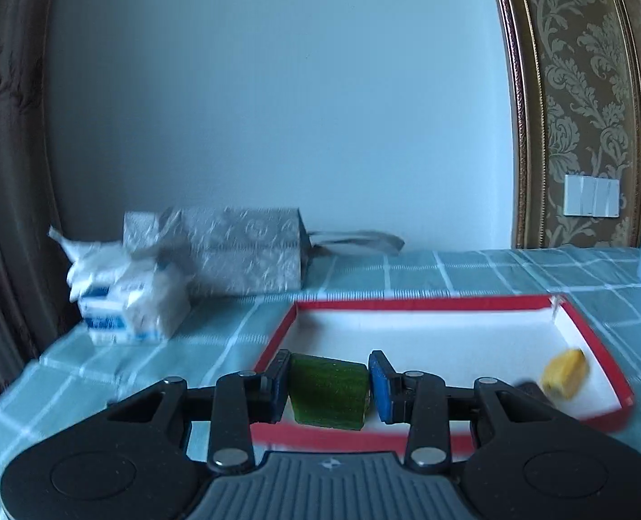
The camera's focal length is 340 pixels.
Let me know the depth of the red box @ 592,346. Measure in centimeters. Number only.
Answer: 23.9
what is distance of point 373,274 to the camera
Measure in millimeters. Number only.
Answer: 520
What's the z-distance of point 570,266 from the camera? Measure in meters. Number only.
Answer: 0.474
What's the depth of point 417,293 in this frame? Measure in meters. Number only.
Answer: 0.447
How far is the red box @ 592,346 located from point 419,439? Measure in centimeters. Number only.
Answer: 30.1
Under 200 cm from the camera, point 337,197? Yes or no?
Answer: Yes
